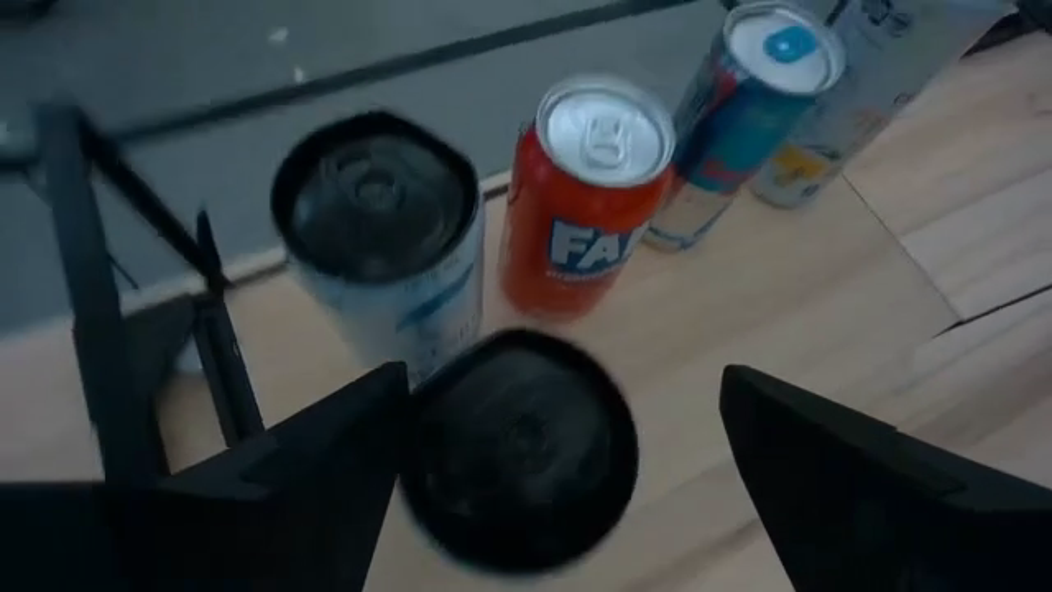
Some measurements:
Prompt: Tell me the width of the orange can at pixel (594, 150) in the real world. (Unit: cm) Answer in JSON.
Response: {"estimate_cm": 5.9}

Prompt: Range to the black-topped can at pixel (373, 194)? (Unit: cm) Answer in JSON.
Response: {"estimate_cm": 14.2}

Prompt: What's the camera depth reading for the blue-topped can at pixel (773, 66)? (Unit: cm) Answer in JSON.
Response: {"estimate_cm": 21.4}

